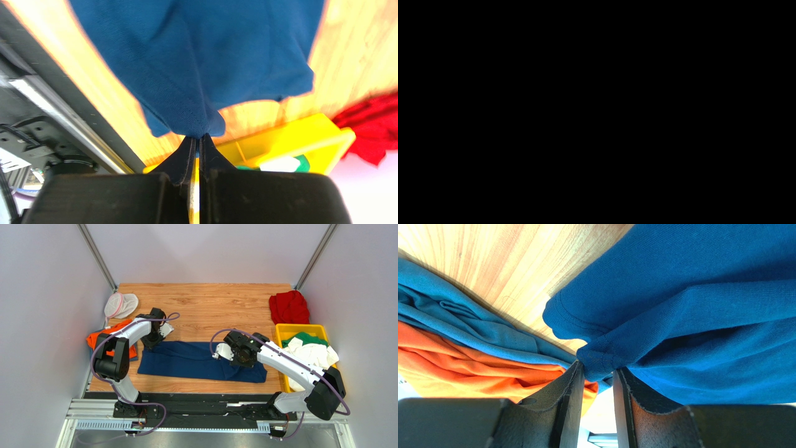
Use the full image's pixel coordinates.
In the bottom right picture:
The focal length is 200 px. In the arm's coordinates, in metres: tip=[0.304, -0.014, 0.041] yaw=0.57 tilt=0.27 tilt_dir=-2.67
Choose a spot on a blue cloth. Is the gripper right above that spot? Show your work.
Blue cloth: at (468, 324)
Where the gripper would land: (599, 363)
Offset right in the image ~ -0.124 m
Offset up in the image ~ -0.003 m
Image right, in the arm's axes = (cos(yaw), sin(yaw)) = (cos(0.57), sin(0.57)) = (0.842, 0.540)
Image up, in the arm's axes = (-sin(yaw), cos(yaw)) = (-0.540, 0.842)
Move = offset right * image right + offset up * image up = -0.124 * (0.842, 0.540) + (-0.003) * (-0.540, 0.842) = (-0.103, -0.069) m
New position = tip + move = (0.304, -0.014) + (-0.103, -0.069) = (0.201, -0.083) m
Length of the move = sqrt((-0.103)**2 + (-0.069)**2) = 0.124 m
Lined up (within 0.02 m)? 0.124 >= 0.02, so no
